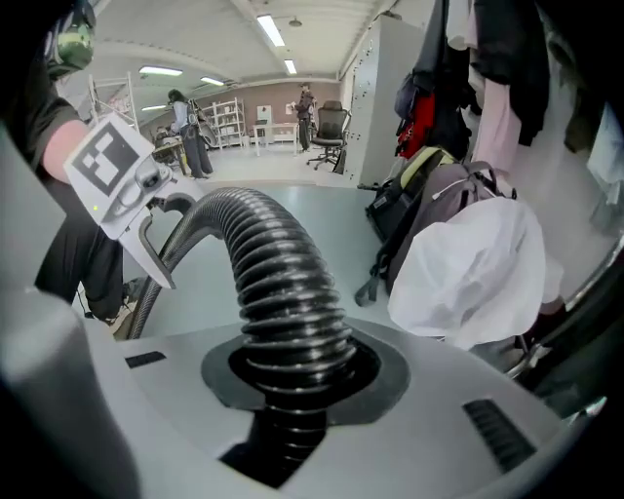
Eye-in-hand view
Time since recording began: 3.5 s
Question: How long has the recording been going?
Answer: 3.5 seconds

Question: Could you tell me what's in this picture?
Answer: A fisheye view of a bright room shows a ribbed black hose curving out of a grey surface, a white gripper-like device with a black-and-white marker, bags and hanging clothes on the right, and people in the background.

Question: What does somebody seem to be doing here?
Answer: Someone seems to be using a handheld gripper device around a ribbed hose, though the exact goal isn't clear.

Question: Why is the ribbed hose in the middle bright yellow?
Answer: It isn't yellow; the ribbed hose is black.

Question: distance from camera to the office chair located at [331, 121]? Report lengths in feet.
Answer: About 7.2 feet

